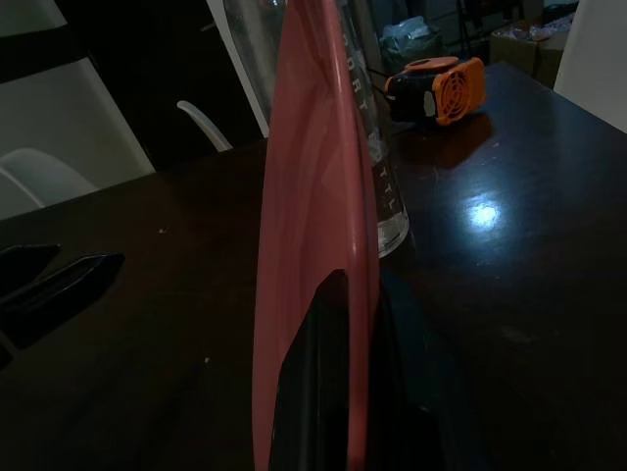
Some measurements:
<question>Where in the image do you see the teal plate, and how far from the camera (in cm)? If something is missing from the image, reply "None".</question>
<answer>None</answer>
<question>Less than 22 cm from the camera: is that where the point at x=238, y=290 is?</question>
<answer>no</answer>
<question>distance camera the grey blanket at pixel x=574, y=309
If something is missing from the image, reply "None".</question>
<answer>None</answer>
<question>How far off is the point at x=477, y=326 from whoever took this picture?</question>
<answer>approximately 20 cm</answer>
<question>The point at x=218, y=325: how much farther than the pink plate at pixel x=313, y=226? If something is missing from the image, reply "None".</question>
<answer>approximately 11 cm</answer>
